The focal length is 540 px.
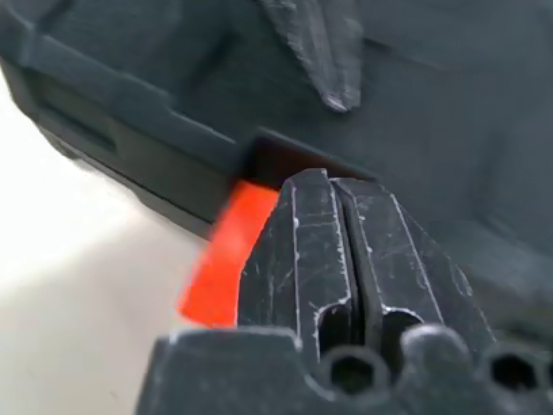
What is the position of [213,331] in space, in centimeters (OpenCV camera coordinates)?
(-0.6, 1.2, 5.5)

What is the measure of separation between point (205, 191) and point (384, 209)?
7.0 cm

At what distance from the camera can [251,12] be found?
0.496 ft

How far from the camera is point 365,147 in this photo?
0.419ft

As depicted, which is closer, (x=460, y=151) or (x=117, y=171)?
(x=460, y=151)

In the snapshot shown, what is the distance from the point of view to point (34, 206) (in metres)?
0.193

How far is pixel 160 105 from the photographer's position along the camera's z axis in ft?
0.443

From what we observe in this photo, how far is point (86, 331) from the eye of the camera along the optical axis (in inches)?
6.77

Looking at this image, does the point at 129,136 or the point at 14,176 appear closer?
the point at 129,136

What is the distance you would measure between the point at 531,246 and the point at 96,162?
121 millimetres

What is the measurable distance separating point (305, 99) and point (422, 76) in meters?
0.033

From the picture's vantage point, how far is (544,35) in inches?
5.98

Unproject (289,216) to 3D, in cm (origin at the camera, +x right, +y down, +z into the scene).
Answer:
(0.2, 0.1, 7.6)

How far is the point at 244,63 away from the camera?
0.465 feet

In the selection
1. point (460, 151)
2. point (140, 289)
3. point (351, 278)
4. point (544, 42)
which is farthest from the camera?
point (140, 289)

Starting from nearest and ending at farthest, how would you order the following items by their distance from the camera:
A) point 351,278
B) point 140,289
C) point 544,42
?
1. point 351,278
2. point 544,42
3. point 140,289

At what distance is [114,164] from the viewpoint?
155 millimetres

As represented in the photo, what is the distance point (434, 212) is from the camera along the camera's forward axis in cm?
11.8

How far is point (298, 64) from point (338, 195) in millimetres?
69

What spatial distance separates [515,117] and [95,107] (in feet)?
0.358

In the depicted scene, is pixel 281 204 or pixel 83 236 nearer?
pixel 281 204

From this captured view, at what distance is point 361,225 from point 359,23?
86 millimetres

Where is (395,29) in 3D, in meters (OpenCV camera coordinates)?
(0.034, -0.051, 0.150)
